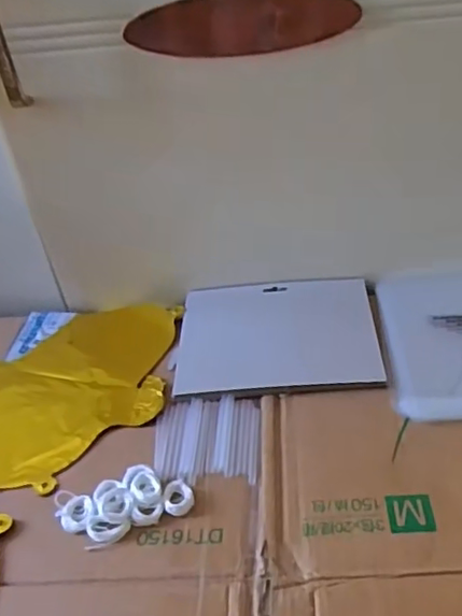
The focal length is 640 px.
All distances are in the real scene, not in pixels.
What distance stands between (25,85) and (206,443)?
357mm

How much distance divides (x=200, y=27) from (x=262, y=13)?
0.175 feet

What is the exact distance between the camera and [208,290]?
70.9 cm

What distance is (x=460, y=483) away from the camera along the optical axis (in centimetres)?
47.4

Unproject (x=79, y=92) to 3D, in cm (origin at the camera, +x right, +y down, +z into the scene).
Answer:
(-14.2, -20.3, 62.9)

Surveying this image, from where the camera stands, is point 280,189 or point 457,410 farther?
point 280,189

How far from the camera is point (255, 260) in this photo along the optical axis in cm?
72.8

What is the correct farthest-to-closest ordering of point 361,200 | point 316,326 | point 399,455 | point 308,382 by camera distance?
point 361,200 → point 316,326 → point 308,382 → point 399,455

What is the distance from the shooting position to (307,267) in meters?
0.731

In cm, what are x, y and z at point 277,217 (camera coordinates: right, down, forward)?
(5.3, -10.1, 72.3)

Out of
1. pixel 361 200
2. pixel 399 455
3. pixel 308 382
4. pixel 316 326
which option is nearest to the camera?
pixel 399 455

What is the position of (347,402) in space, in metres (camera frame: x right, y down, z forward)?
(0.104, 0.084, 0.557)

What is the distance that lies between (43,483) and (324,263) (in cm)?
38.4

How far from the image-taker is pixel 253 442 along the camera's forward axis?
533mm

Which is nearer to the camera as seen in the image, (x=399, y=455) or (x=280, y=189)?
(x=399, y=455)

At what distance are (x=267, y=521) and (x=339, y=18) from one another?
41.8 cm

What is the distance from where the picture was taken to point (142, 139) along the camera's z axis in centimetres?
67.6

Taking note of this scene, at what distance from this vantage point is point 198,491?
0.499m

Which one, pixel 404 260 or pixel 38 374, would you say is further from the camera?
pixel 404 260

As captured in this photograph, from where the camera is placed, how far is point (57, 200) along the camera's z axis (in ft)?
2.165

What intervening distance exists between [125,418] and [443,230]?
398 millimetres

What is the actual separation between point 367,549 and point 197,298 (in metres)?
0.344

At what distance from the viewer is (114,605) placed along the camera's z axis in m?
0.432
